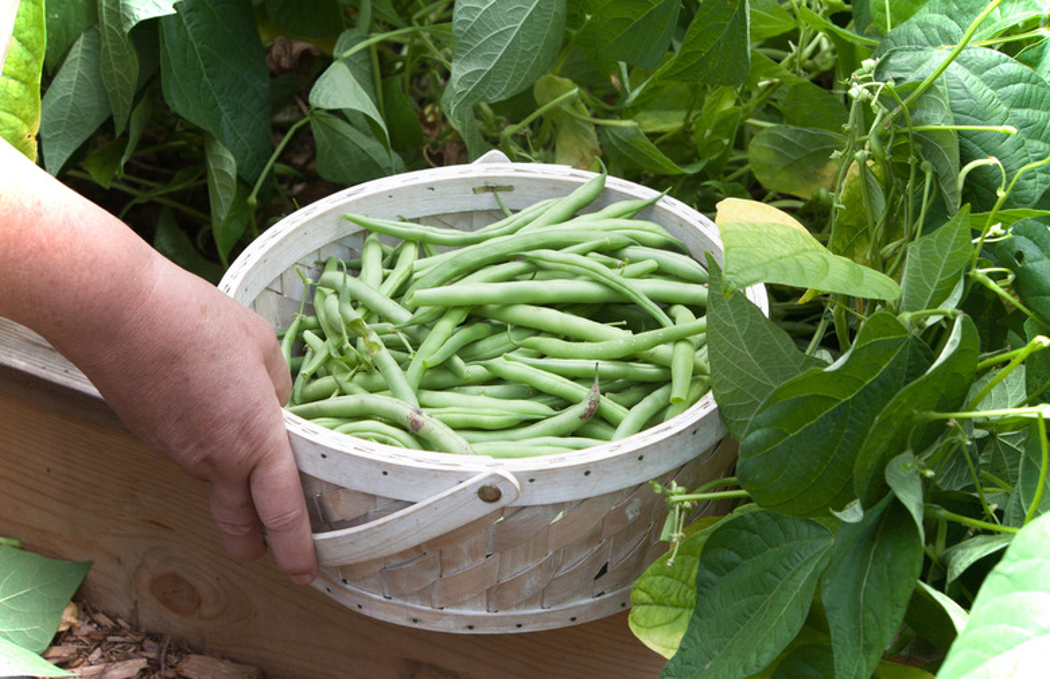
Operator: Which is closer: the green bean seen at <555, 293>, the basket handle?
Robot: the basket handle
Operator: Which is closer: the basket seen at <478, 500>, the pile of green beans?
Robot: the basket
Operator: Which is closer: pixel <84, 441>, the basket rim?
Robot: the basket rim
